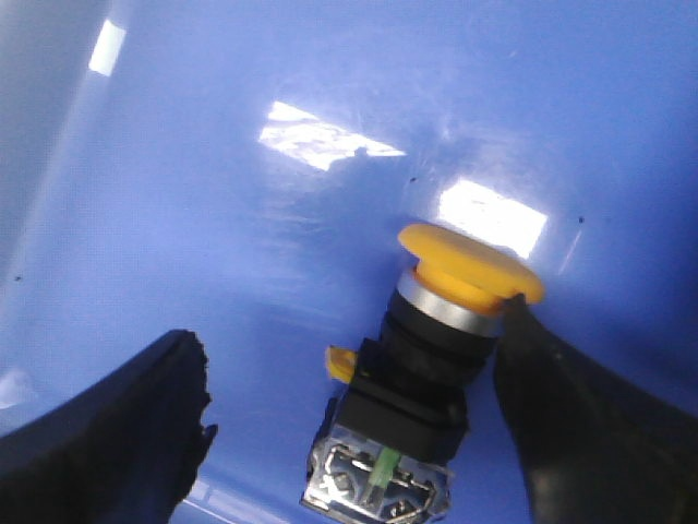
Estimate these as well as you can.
At what distance from the camera does the spot at pixel [381, 68] appear, in cm? Digits only.
14.8
the spot at pixel [366, 203] vs the spot at pixel [509, 281], which is further away
spot at pixel [366, 203]
Need depth of the spot at pixel [104, 79] from the camera. In cm, please. Digits only.
15.8
